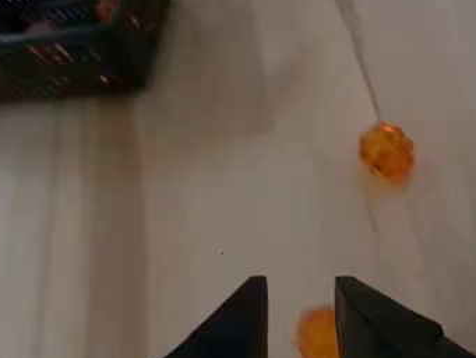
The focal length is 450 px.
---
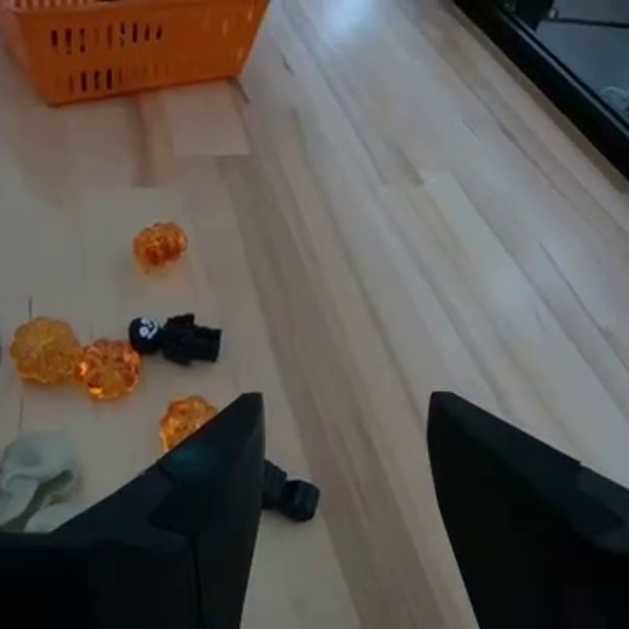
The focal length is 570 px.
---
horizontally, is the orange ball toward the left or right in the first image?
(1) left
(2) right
2
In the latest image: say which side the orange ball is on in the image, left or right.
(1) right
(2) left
2
